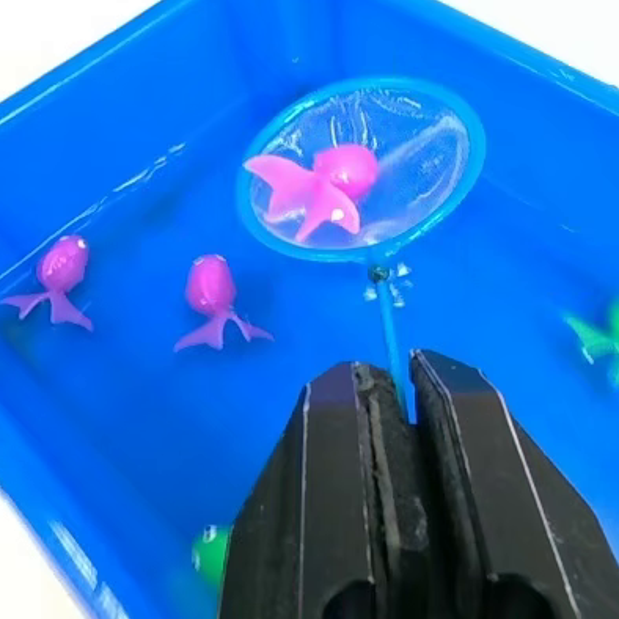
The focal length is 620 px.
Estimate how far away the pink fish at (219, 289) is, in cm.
22.5
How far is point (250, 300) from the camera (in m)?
0.226
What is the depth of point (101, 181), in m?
0.244
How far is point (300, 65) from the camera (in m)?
0.267
